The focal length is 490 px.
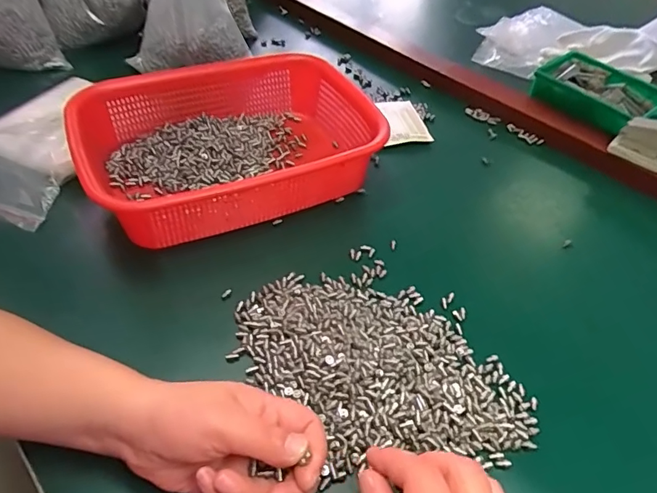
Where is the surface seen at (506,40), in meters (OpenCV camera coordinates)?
(0.290, -0.335, 0.799)

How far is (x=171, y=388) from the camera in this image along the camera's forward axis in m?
0.294

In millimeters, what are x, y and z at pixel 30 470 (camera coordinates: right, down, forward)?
(-192, 145, 316)

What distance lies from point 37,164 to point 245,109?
0.234 m

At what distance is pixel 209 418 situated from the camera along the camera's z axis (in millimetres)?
273

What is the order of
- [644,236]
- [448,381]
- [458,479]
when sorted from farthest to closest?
[644,236], [448,381], [458,479]

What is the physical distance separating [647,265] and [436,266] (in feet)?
0.799

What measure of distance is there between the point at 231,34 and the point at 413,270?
15.72 inches

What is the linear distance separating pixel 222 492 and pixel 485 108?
55.6 cm

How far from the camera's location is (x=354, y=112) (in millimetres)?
586

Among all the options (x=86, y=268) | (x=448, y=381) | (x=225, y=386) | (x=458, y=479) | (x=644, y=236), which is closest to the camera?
(x=458, y=479)

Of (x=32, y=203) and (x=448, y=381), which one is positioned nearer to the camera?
(x=448, y=381)

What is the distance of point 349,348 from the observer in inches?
14.71

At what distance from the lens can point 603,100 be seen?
59.1cm

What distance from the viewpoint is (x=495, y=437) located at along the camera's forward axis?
0.345 metres

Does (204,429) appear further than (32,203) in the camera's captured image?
No

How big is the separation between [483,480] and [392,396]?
4.27 inches

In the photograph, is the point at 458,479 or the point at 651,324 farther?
the point at 651,324

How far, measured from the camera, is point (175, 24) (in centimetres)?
62.5

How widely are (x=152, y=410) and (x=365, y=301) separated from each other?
19.7 centimetres

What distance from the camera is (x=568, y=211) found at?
23.25 inches

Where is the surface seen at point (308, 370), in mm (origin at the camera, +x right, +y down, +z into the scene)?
(-15, 92, 366)

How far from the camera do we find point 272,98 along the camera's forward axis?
602 mm
